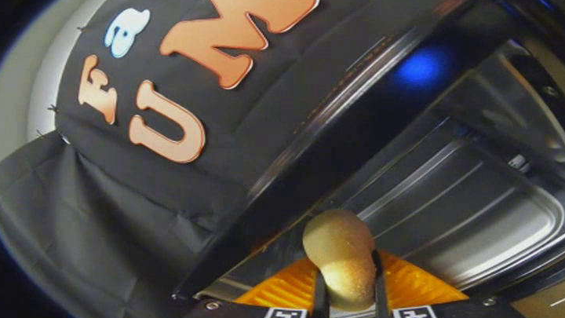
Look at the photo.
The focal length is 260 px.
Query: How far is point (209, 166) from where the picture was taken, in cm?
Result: Point (209, 166) lies at roughly 83.6 centimetres from the camera.
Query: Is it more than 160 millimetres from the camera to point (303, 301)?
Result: nope
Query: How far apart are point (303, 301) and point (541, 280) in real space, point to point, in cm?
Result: The Euclidean distance from point (303, 301) to point (541, 280) measures 15.2 centimetres.
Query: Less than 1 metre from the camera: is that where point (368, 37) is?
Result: yep
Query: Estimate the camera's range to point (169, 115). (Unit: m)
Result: From the lens, point (169, 115) is about 0.768 metres away.
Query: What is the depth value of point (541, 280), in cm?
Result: Point (541, 280) appears at a camera distance of 7.9 centimetres.
